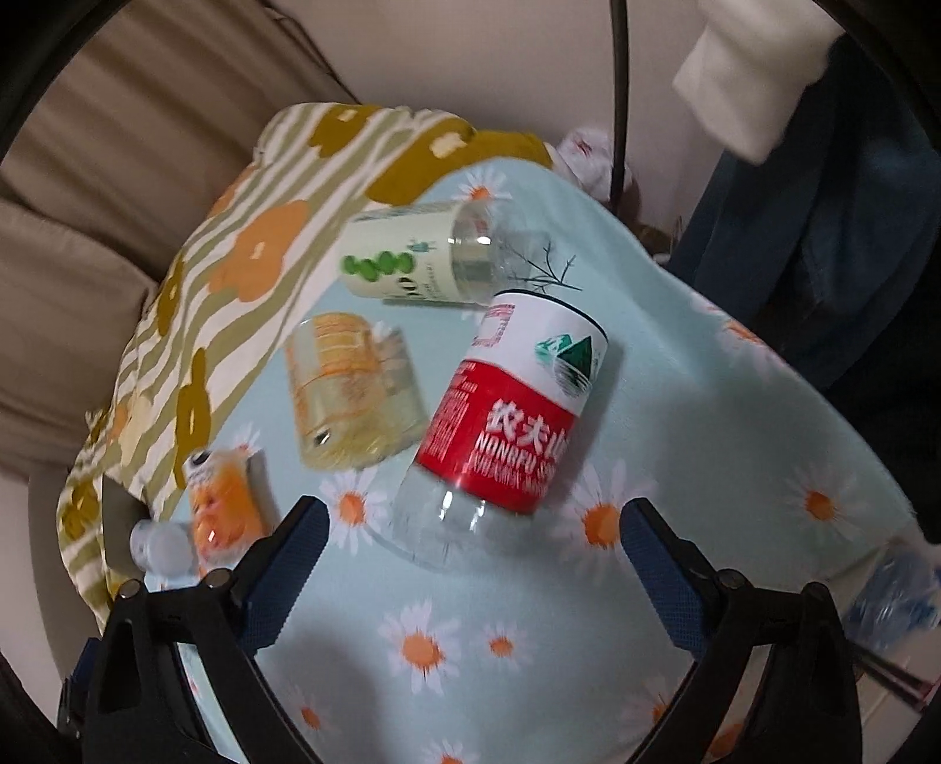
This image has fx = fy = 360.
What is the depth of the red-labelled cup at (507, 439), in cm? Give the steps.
True size ≈ 5.8 cm
Edge pixels: (437, 408), (558, 462)
Apparent size = √((558 − 437)² + (462 − 408)²) = 133 px
Depth = focal length × true size / apparent size = 360 × 5.8 / 133 = 15.7 cm
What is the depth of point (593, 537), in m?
0.17
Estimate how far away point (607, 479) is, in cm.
17.8
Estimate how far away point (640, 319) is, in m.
0.19
